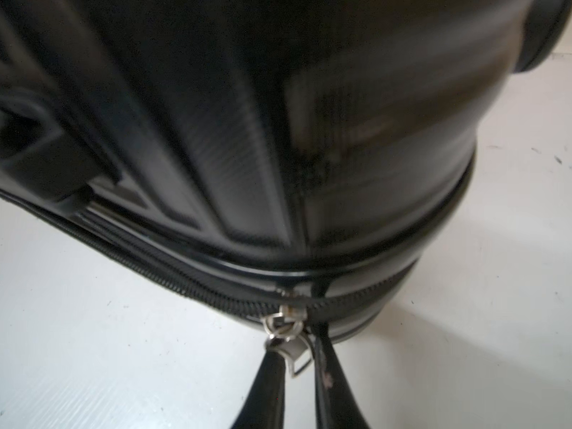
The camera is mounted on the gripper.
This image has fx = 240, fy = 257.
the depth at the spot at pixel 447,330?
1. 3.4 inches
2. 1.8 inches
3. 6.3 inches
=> 3.
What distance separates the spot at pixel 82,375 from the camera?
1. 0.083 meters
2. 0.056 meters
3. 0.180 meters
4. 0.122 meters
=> 3.
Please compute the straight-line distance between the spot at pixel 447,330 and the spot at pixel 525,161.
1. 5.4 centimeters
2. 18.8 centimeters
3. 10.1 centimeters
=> 2.
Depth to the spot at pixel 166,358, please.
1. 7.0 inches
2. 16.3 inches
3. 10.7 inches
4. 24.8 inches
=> 1.
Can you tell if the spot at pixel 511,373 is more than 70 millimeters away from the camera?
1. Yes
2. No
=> 1.
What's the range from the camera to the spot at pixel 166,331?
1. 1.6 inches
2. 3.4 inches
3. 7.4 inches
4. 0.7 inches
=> 3.
